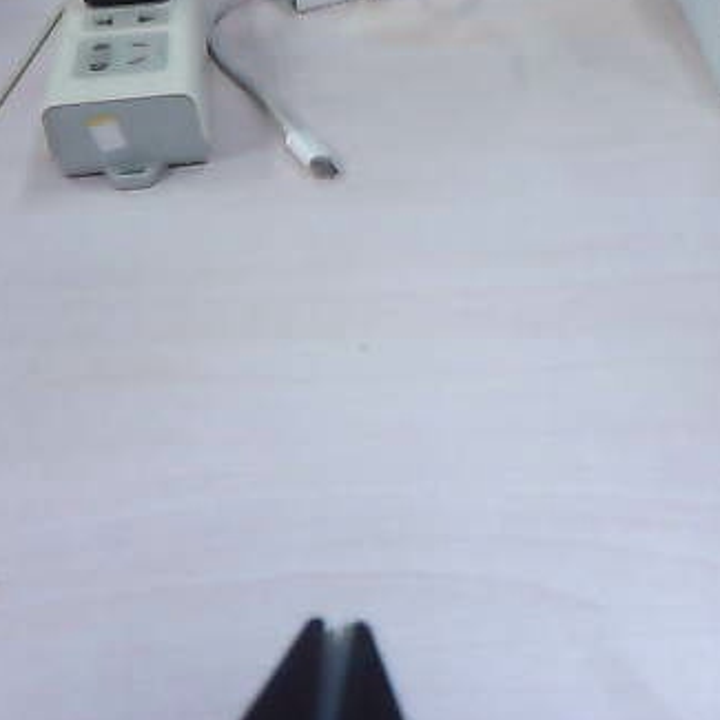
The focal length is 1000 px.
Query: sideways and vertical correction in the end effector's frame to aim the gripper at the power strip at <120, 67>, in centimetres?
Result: 11.0 cm left; 4.7 cm down
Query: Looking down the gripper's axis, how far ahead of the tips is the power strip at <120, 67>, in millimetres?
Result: 291 mm
